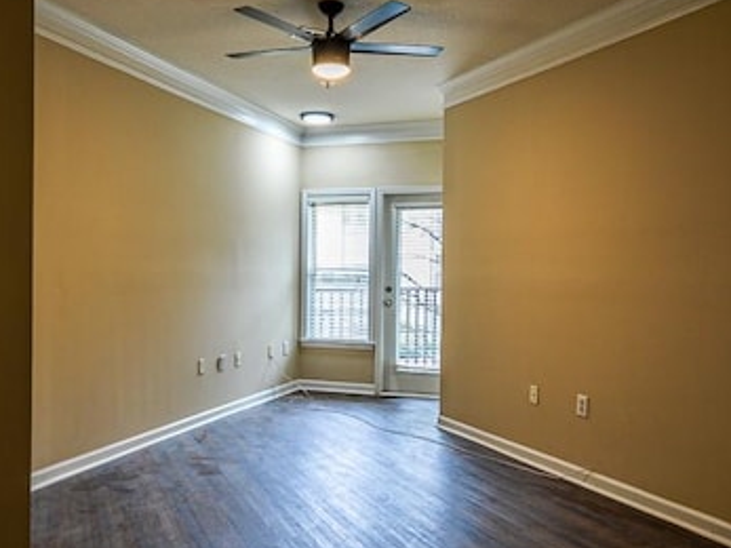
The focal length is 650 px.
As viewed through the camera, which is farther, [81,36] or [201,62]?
[201,62]

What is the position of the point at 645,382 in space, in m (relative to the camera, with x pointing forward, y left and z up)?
(3.32, -1.43, -0.55)

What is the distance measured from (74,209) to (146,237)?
2.19 ft

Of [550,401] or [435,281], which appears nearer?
[550,401]

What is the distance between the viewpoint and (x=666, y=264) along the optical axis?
3206mm

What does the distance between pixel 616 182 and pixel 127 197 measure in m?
2.96

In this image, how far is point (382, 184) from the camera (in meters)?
6.28

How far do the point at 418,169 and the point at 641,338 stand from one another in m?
3.26

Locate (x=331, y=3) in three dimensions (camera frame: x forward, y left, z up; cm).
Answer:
(336, 17, 140)

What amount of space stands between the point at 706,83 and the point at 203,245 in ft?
11.6

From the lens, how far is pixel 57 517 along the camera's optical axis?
3.13m

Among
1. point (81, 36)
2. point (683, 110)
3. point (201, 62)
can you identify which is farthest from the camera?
point (201, 62)

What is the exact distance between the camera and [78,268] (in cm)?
380

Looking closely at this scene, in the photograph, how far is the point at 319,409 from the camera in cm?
562

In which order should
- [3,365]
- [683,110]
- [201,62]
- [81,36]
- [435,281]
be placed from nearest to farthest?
[3,365]
[683,110]
[81,36]
[201,62]
[435,281]

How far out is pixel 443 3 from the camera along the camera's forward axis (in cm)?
341

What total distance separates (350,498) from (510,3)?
2.74 m

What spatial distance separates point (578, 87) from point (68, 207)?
119 inches

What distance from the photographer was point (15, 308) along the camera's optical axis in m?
2.01

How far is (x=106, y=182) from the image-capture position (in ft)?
13.1

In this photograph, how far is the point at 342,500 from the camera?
344 cm

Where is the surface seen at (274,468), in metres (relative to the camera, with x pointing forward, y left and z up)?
(3.97, 0.55, -1.19)

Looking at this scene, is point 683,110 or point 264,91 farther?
point 264,91
